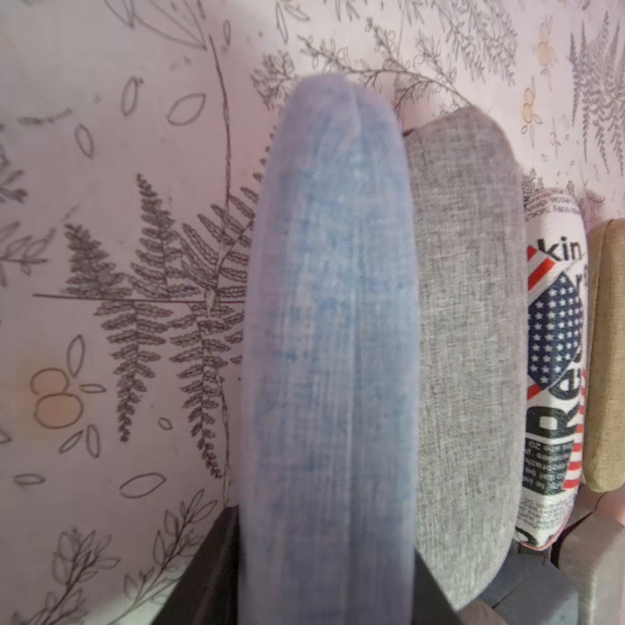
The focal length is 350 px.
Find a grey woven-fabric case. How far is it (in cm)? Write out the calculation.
Location: (465, 352)
Edge pixels: (463, 108), (477, 595)
Span in pixels = sqrt((477 - 463)^2 + (595 - 108)^2) = 487 px
Real span ≈ 15.9 cm
Distance = focal length * real span / span in pixels = 350 * 15.9 / 487 = 11.4 cm
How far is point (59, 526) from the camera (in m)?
0.081
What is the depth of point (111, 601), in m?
0.088
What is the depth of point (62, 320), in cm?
8.0
